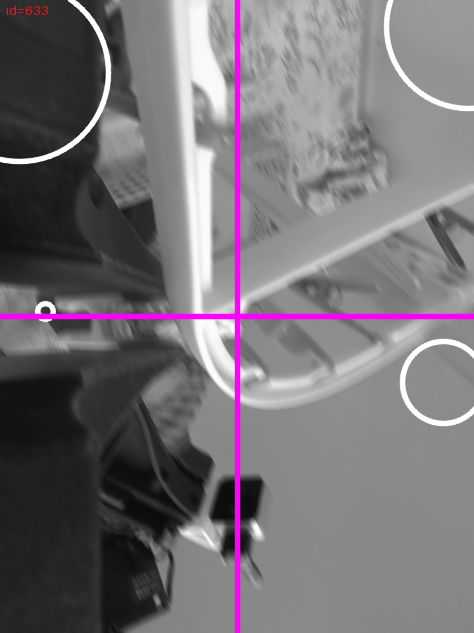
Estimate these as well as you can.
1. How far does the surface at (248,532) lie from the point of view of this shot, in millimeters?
324 mm.
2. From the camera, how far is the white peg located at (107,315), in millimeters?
131 mm.
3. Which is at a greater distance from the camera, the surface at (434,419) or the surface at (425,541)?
The surface at (434,419).
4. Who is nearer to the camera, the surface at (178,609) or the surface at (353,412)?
The surface at (178,609).
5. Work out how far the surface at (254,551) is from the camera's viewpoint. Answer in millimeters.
652 mm.
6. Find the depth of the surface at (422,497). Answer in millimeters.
649 mm.
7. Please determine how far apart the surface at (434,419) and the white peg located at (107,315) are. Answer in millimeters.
711 mm.
